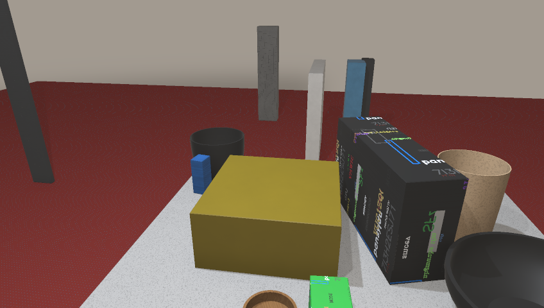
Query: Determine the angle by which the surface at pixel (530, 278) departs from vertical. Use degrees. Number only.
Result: 57
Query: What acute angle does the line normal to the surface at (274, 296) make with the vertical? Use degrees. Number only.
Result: 86
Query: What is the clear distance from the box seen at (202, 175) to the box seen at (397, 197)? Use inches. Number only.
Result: 8.6
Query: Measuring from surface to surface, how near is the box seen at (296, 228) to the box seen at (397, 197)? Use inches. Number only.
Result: 0.4
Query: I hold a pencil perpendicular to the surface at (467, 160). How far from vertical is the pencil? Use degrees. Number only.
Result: 90
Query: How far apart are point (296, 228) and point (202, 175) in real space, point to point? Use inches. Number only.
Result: 10.1
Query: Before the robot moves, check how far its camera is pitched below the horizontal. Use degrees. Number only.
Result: 23
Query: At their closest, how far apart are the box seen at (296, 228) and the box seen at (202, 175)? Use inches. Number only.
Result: 1.9
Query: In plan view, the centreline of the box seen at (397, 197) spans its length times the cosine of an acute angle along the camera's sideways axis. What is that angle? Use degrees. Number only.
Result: 83
